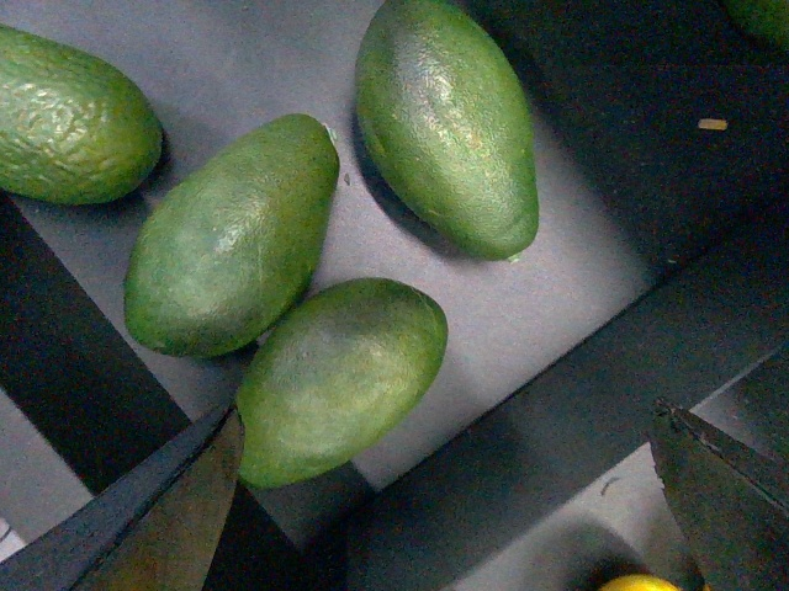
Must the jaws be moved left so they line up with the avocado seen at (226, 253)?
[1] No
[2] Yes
2
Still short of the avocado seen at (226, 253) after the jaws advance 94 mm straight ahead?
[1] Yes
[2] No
2
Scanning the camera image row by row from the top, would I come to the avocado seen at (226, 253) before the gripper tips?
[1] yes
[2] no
1
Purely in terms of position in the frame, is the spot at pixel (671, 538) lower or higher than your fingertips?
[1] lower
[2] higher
1
